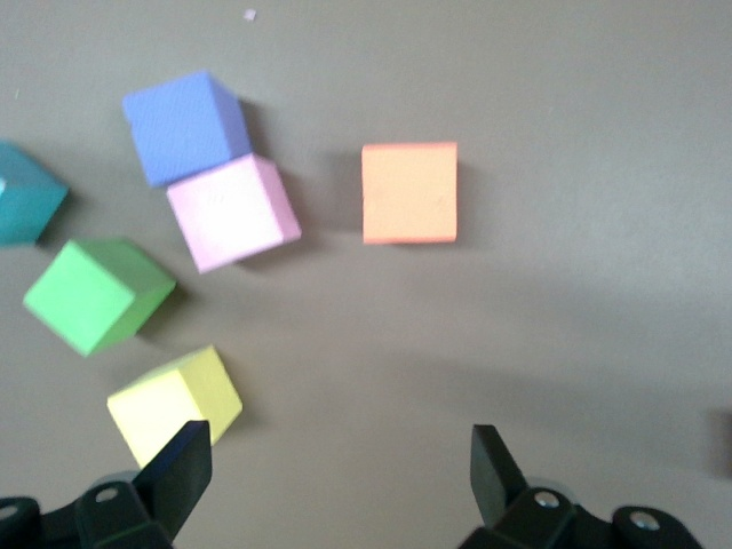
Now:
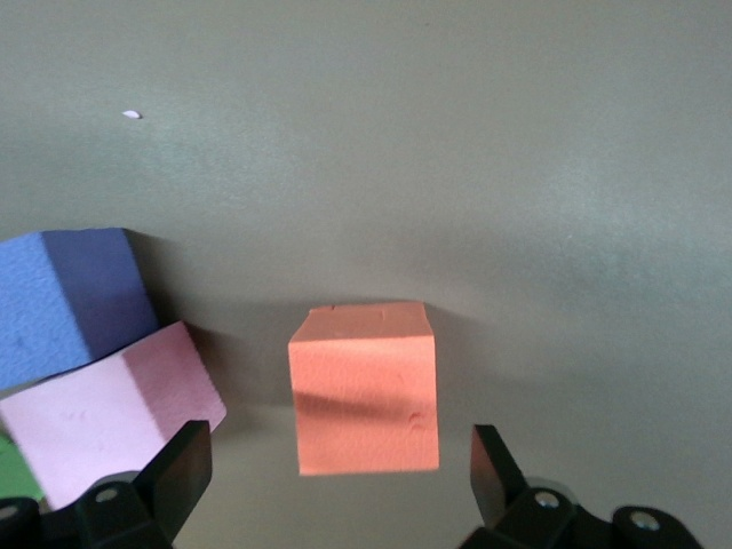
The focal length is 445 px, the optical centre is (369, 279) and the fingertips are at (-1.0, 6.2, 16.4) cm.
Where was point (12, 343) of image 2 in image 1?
[181, 146]
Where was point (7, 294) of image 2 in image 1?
[180, 112]
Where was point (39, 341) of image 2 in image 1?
[199, 145]
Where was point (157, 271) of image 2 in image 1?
[258, 129]
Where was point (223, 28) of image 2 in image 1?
out of view
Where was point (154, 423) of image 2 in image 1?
[270, 204]
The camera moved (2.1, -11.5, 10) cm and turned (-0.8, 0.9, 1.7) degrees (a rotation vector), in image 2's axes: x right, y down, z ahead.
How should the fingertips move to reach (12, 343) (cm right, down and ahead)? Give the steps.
Match in image 1: (181, 146)
Lens distortion: small
Corrected for the turn = (181, 146) rotated by (0.8, -0.9, -1.7) degrees = (168, 144)
Parallax in y = 144 − 343 = -199 px
Pixels from centre = 144 − 279 = -135 px
Depth = (focal length × move down − pixels from centre × move ahead) ÷ parallax = (445 × (-11.5) − (-135) × 10) ÷ (-199) = (-5117.5 − (-1350)) ÷ (-199) = -3767.5 ÷ (-199) = 18.9 cm
Right of the camera ≈ -15.4 cm
Down from the camera ≈ 2.8 cm
From the fingertips = (right, down, depth) − fingertips = (-15.4, 2.8, 18.9) − (-1.0, 6.2, 16.4) = (-14.4, -3.4, 2.5) cm
Between the fingers? no
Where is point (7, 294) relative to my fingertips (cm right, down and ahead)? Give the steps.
Match in image 1: (180, 112)
Lens distortion: small
Corrected for the turn = (180, 112) rotated by (0.8, -0.9, -1.7) degrees = (166, 110)
Parallax in y = 110 − 294 = -184 px
Pixels from centre = 110 − 279 = -169 px
Depth = (focal length × move down − pixels from centre × move ahead) ÷ parallax = (445 × (-11.5) − (-169) × 10) ÷ (-184) = (-5117.5 − (-1690)) ÷ (-184) = -3427.5 ÷ (-184) = 18.6 cm
Right of the camera ≈ -15.3 cm
Down from the camera ≈ 0.6 cm
From the fingertips = (right, down, depth) − fingertips = (-15.3, 0.6, 18.6) − (-1.0, 6.2, 16.4) = (-14.3, -5.6, 2.2) cm
Between the fingers? no
